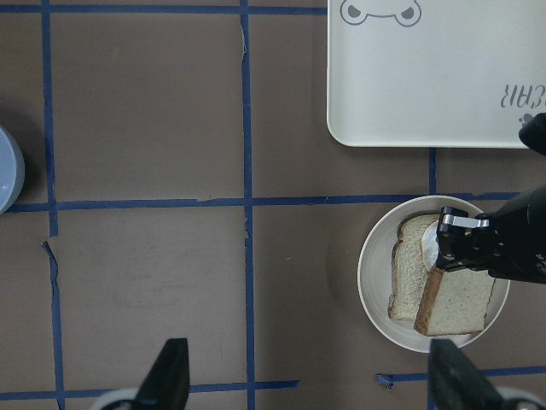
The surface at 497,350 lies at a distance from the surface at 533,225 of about 32.4 cm.
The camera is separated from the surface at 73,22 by 47.9 cm.
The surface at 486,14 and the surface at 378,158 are 23.3 cm apart.
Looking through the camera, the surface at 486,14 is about 51.1 cm away.
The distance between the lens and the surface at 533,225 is 29.4 cm.
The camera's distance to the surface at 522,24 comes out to 51.5 cm.
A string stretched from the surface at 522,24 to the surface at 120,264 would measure 60.4 cm.
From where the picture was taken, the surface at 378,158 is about 51.3 cm away.
